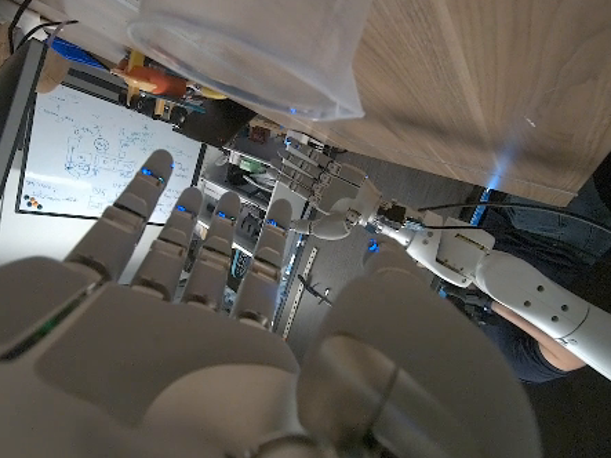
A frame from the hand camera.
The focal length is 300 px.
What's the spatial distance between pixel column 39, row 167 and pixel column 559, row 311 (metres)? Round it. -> 2.3
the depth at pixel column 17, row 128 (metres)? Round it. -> 0.5
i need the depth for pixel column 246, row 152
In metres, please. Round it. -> 2.4
